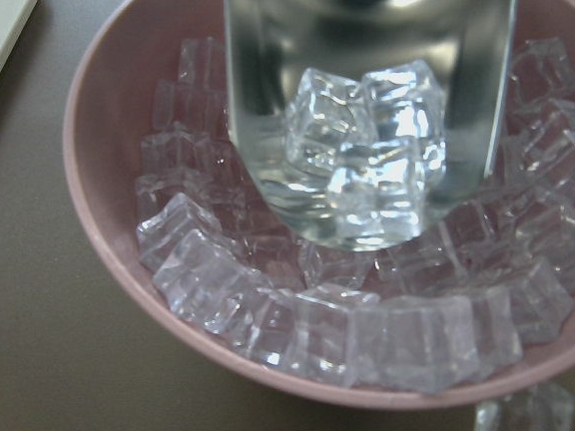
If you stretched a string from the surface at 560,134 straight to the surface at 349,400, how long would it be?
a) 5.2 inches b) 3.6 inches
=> a
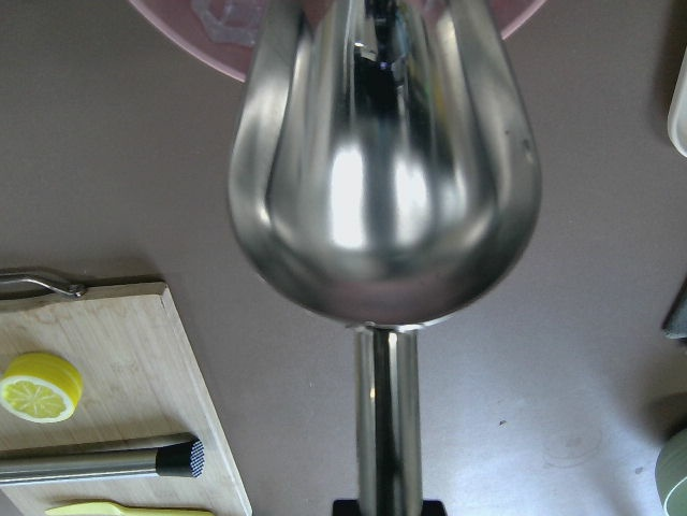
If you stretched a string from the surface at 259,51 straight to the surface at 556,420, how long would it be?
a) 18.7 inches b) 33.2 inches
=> a
